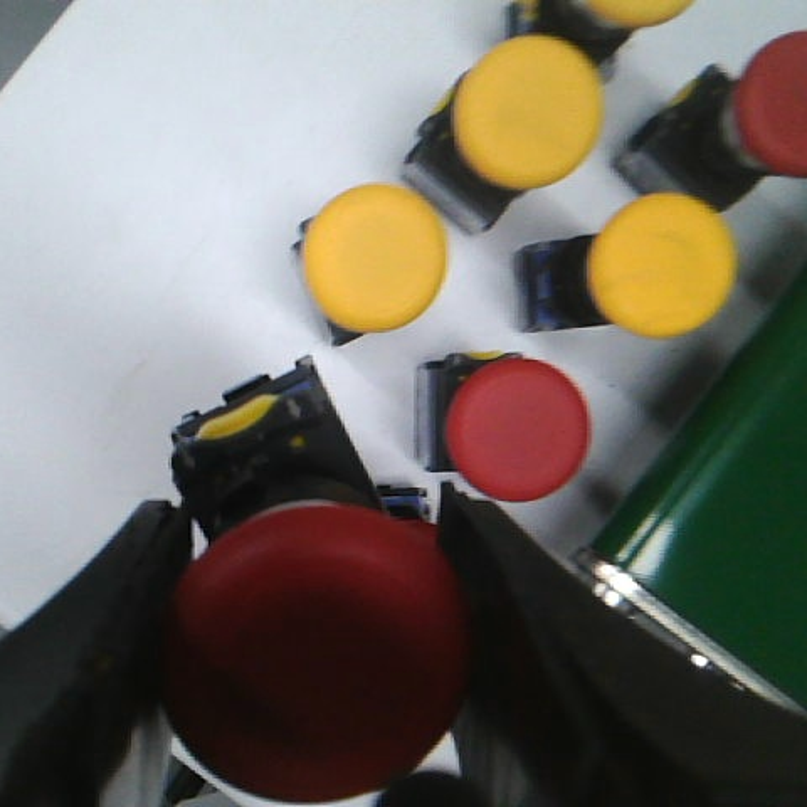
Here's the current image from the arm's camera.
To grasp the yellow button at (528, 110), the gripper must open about 4.0 cm.
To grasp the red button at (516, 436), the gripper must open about 3.7 cm.
